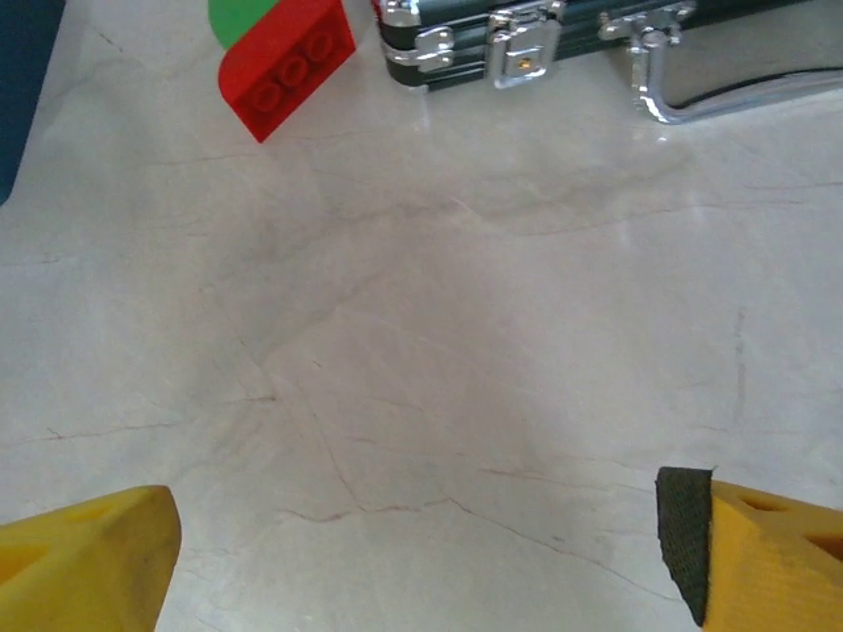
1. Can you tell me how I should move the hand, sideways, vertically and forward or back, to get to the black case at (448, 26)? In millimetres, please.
10 millimetres to the right, 85 millimetres up, 142 millimetres forward
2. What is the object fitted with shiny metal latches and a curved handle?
A black case
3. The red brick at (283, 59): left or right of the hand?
left
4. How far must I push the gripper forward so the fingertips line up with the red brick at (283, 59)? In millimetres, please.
169 millimetres
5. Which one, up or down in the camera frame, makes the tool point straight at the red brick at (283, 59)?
up
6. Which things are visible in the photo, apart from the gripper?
A red brick, a rounded green object, a black case with silver fittings and a dark blue object are visible on a marbled surface.
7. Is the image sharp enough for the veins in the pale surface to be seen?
Yes, the veins are visible
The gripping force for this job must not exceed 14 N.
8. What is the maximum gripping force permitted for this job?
14 N
